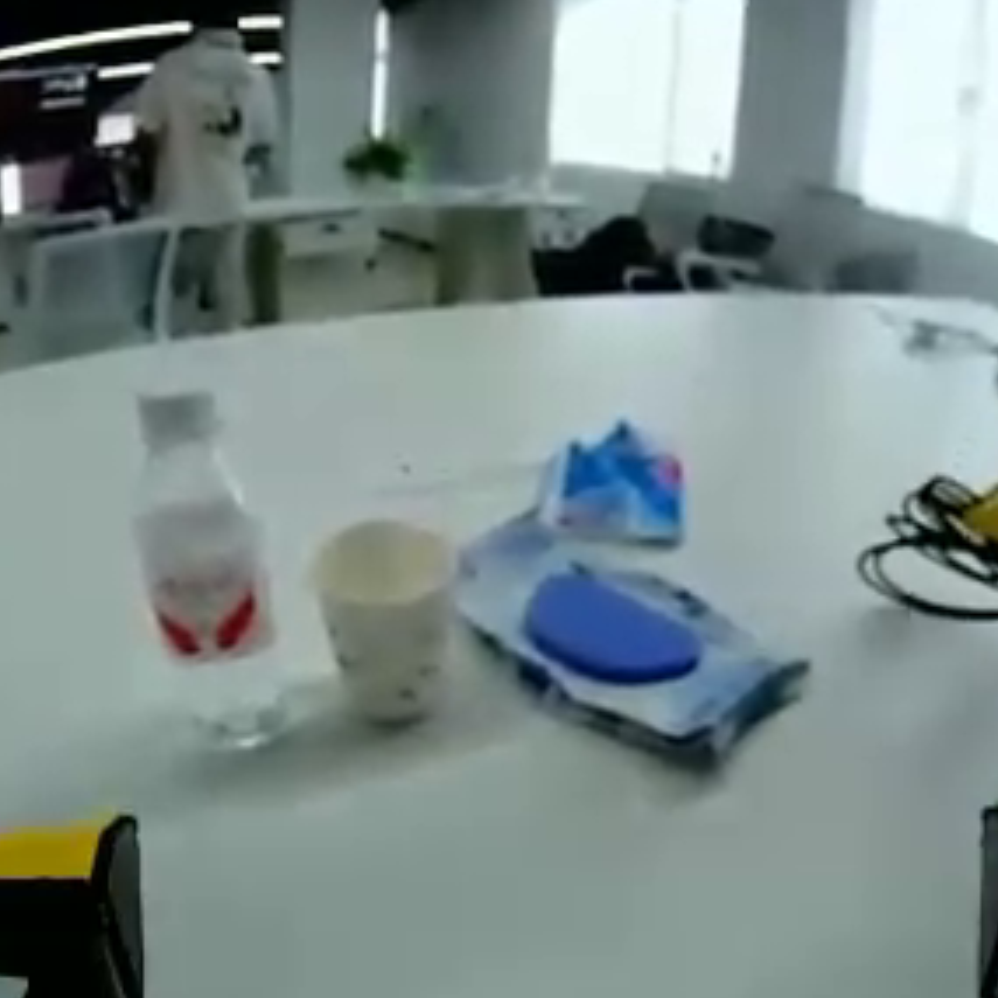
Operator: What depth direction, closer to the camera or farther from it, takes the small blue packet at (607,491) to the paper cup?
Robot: Closer.
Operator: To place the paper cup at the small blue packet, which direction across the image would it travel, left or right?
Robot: Right.
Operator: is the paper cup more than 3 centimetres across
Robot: Yes.
